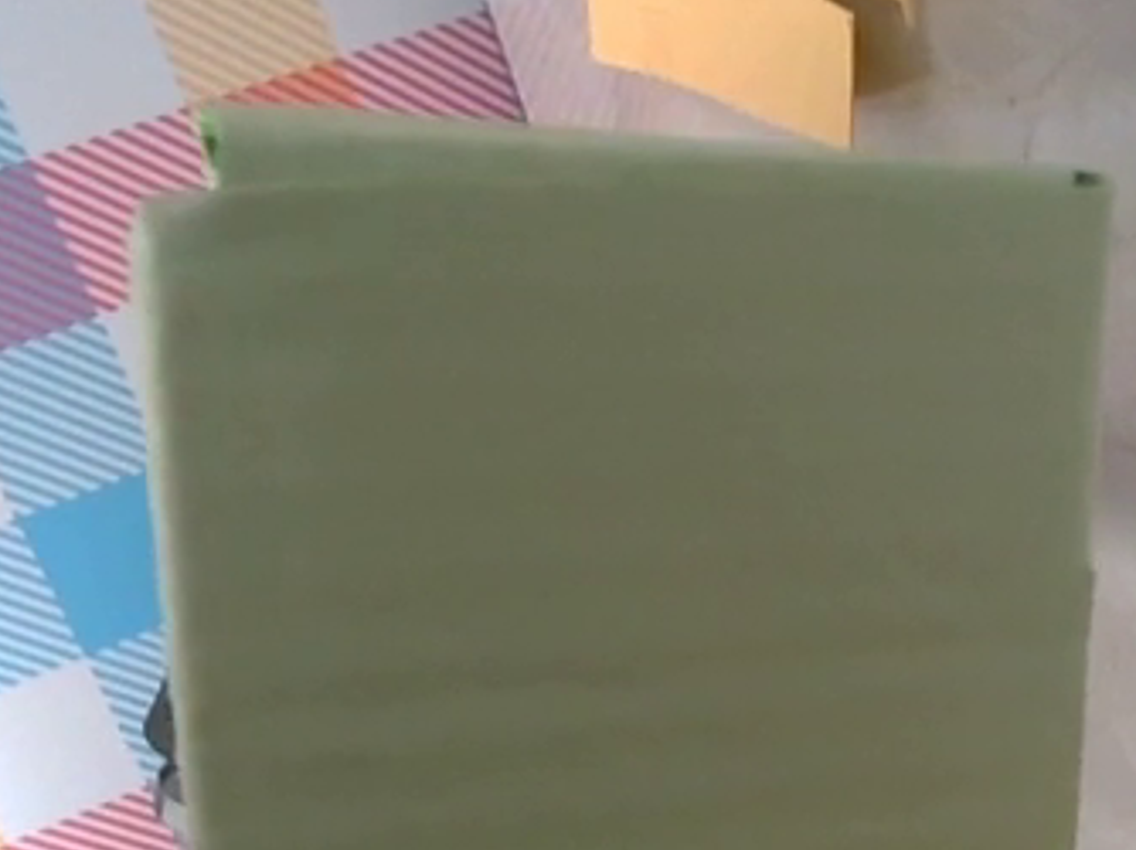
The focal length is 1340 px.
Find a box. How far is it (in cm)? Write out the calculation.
Location: (634, 725)
Edge pixels: (186, 750), (1076, 791)
Apparent size = √((1076 − 186)² + (791 − 750)²) = 891 px
Physical size ≈ 4.3 cm
Depth = focal length × physical size ÷ apparent size = 1340 × 4.3 ÷ 891 = 6.5 cm
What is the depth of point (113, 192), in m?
0.721
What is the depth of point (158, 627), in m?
0.775
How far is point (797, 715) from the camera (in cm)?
6.3
